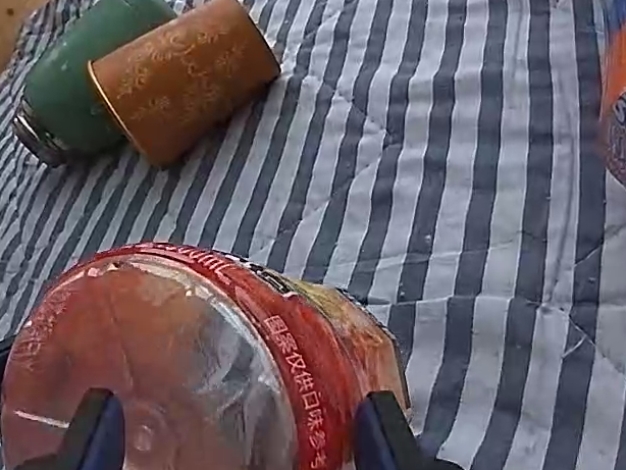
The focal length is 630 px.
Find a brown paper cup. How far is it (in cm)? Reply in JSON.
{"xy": [185, 75], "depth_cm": 30.1}
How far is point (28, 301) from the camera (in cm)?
35.5
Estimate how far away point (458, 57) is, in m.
0.261
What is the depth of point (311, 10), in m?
0.347
